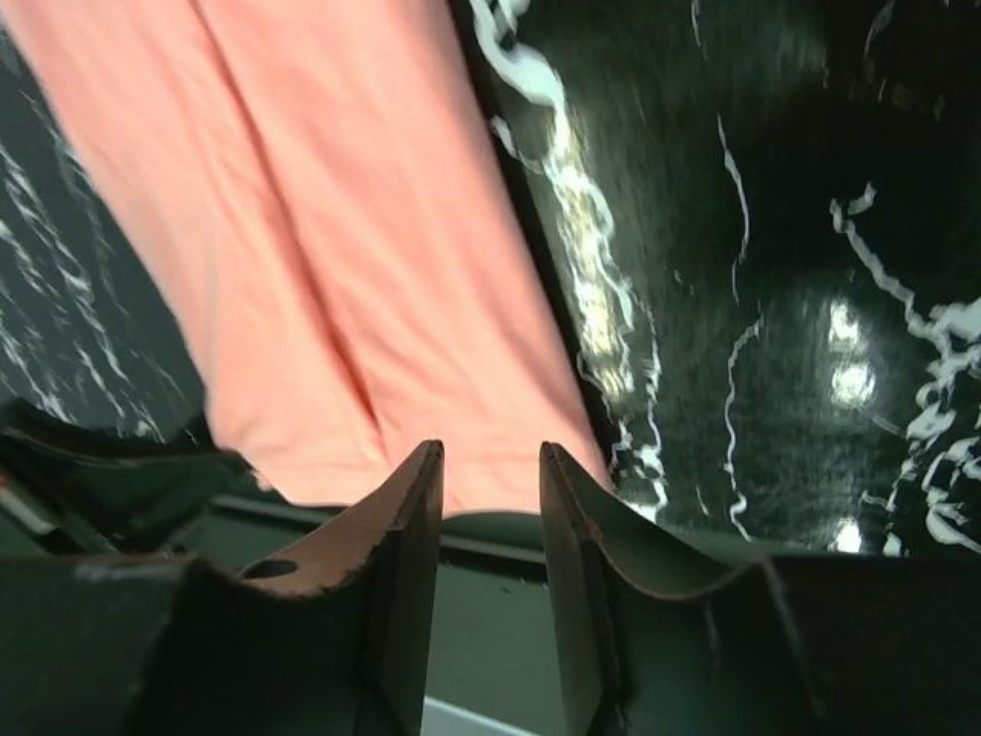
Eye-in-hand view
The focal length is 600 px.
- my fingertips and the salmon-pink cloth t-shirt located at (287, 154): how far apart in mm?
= 162
